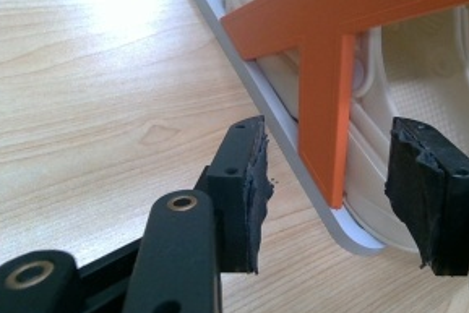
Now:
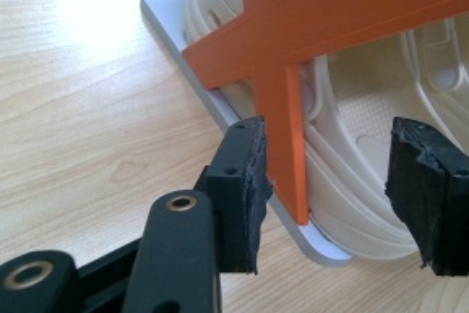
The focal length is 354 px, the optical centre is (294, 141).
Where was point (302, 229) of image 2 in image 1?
[335, 213]
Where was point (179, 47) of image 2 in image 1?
[217, 15]
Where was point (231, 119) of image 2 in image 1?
[268, 93]
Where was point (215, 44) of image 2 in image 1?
[260, 11]
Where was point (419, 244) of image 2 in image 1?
on the gripper
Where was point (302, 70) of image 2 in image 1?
[356, 42]
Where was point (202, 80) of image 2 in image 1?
[239, 49]
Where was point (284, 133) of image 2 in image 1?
[330, 108]
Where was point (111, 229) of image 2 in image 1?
[138, 192]
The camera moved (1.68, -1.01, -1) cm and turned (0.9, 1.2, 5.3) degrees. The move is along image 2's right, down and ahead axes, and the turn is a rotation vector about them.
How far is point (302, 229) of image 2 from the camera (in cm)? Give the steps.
Match in image 1: (335, 213)
Lens distortion: small
Corrected for the turn = (335, 213) rotated by (-0.9, -1.2, -5.3) degrees = (334, 215)
Parallax in x = 334 - 302 = 32 px
Pixels from centre = 334 - 294 = 40 px
Depth = (focal length · move right - pixels from centre · move ahead) / parallax = (354 · 1.68 - 40 · (-1)) / 32 = (594.72 - (-40)) / 32 = 634.72 / 32 = 19.8 cm
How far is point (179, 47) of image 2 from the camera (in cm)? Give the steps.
Match in image 1: (217, 15)
Lens distortion: small
Corrected for the turn = (217, 15) rotated by (-0.9, -1.2, -5.3) degrees = (199, 29)
Parallax in x = 199 - 179 = 20 px
Pixels from centre = 199 - 294 = -95 px
Depth = (focal length · move right - pixels from centre · move ahead) / parallax = (354 · 1.68 - (-95) · (-1)) / 20 = (594.72 - 95) / 20 = 499.72 / 20 = 25.0 cm
